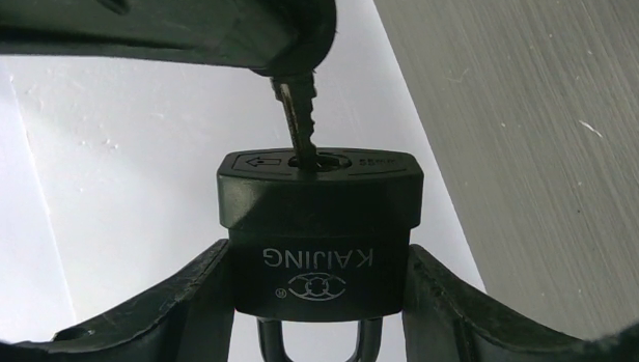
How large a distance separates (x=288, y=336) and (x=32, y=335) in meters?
0.38

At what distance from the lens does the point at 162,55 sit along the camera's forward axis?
102mm

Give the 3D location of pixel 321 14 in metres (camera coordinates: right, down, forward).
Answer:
(0.000, -0.037, 0.101)

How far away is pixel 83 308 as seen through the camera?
65.5 cm

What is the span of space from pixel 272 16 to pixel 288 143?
0.60 metres

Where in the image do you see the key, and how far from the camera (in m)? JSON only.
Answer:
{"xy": [300, 118], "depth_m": 0.117}

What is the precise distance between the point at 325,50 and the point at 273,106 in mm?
612

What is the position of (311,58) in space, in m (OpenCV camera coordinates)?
(-0.002, -0.029, 0.106)

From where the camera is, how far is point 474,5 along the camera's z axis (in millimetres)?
461

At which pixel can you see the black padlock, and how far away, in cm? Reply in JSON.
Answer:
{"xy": [321, 232], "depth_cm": 11.9}

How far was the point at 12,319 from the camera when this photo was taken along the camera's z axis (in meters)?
0.65

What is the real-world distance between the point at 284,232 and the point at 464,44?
0.45 meters

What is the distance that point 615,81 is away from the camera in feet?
1.06

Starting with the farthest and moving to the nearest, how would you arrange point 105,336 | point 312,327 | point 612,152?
point 312,327 → point 612,152 → point 105,336

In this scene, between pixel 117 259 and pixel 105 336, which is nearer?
pixel 105 336

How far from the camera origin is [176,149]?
692 mm

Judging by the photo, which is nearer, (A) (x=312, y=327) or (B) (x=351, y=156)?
(B) (x=351, y=156)

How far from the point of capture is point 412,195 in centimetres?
12.3

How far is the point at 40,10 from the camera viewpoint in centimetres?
9.6

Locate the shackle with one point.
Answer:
[312, 358]
